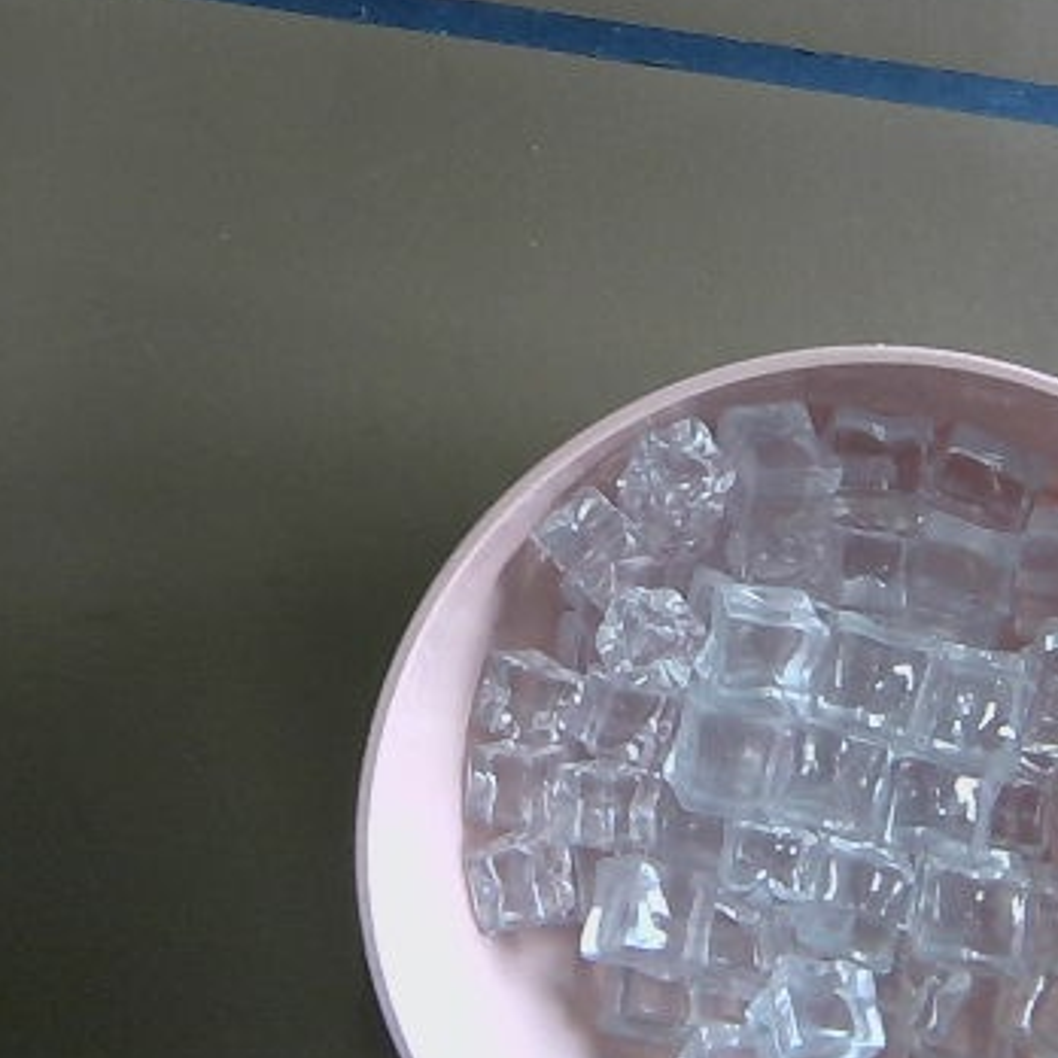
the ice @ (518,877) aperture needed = 24 mm.
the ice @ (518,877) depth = 325 mm.
